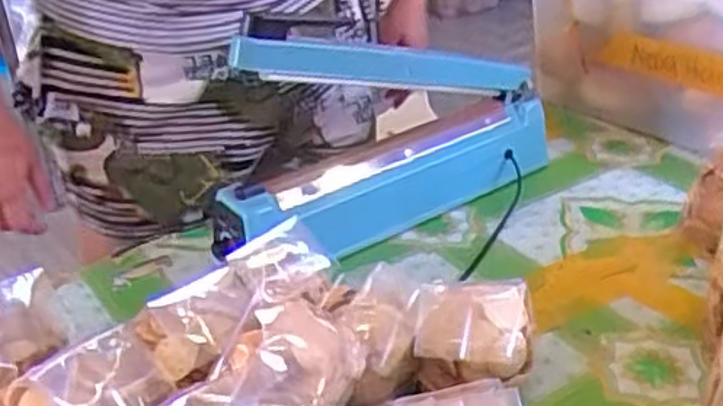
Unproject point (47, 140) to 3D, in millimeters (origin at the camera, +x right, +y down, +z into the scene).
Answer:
(-341, -67, 949)

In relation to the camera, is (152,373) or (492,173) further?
(492,173)

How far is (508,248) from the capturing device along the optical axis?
849 mm

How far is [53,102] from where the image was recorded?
93.1cm

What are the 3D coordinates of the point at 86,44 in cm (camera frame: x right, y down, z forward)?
(-28.2, -16.2, 90.2)

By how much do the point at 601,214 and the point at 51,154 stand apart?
1.965 ft

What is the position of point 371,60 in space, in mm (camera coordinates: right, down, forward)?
(10, -132, 805)

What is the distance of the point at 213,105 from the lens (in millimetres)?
914

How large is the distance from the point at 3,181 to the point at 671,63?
0.74 meters

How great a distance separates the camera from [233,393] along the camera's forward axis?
54.4 cm

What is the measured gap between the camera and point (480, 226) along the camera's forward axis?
2.900 ft

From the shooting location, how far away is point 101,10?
88.8cm

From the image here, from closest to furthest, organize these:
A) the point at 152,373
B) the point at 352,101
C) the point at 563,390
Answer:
the point at 152,373 < the point at 563,390 < the point at 352,101

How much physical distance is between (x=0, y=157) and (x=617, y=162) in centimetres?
68.3

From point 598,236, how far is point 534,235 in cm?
6.4

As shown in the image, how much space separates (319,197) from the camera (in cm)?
82.2

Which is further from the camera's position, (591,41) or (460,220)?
(591,41)

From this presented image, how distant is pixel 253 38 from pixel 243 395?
32.3cm

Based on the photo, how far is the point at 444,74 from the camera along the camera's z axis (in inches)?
34.44

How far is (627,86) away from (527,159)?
0.588ft

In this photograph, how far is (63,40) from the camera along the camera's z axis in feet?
3.01

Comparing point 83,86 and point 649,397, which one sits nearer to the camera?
point 649,397

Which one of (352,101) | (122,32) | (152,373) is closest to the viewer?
(152,373)
